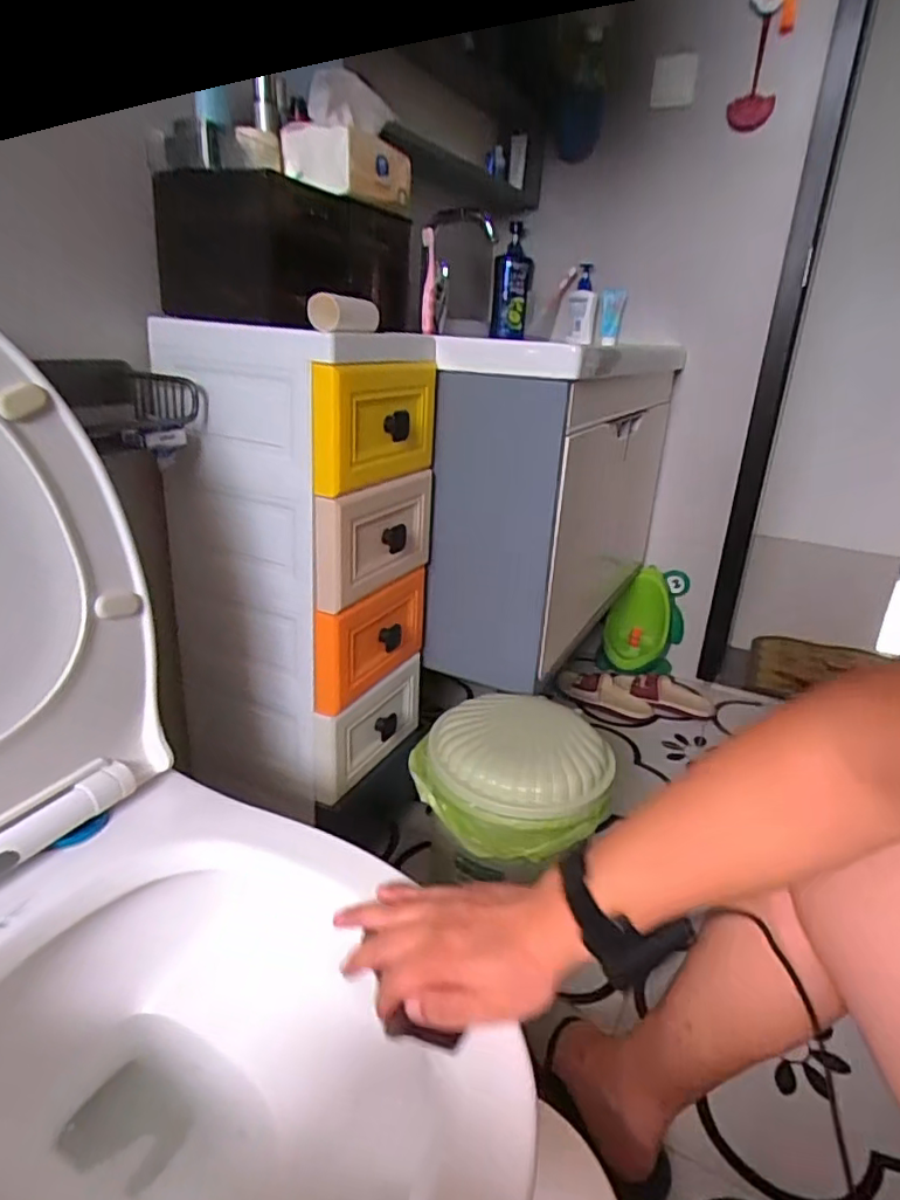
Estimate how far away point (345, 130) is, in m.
0.752
